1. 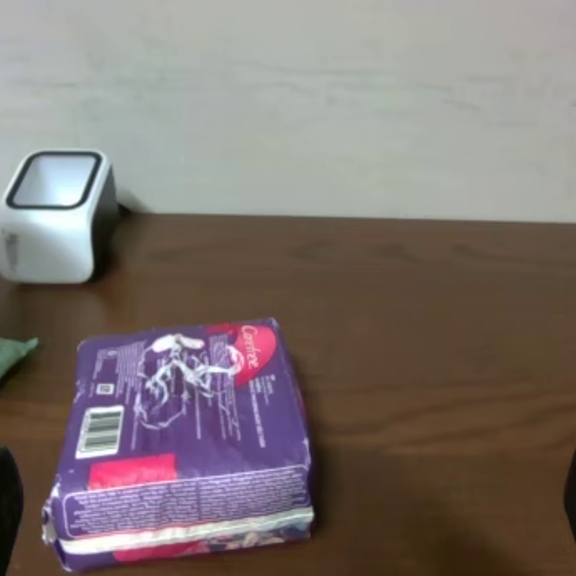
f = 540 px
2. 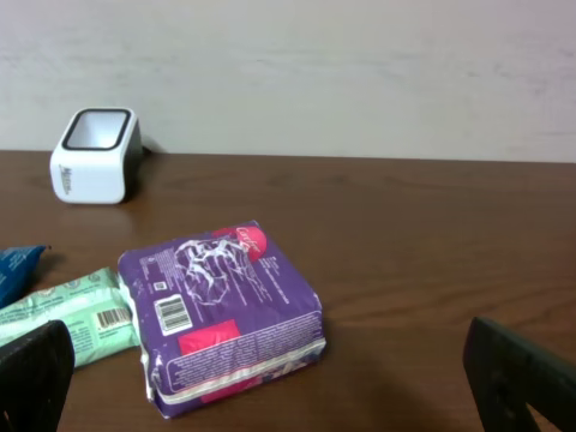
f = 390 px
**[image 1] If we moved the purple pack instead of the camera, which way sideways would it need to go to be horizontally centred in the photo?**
Right

